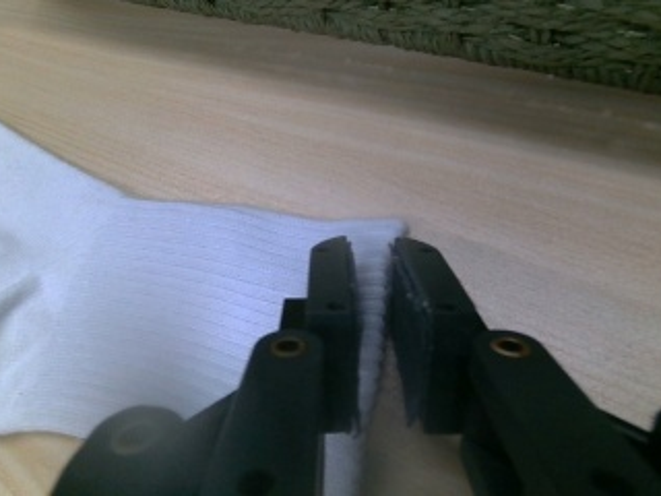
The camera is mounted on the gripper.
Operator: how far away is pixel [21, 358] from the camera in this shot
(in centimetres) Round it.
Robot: 13 cm
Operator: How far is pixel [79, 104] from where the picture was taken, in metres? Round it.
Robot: 0.18 m
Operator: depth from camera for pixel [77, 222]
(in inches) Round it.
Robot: 6 in
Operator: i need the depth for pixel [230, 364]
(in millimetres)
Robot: 118 mm
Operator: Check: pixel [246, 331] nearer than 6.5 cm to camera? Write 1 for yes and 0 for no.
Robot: 0
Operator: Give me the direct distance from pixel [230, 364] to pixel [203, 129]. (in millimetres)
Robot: 82 mm
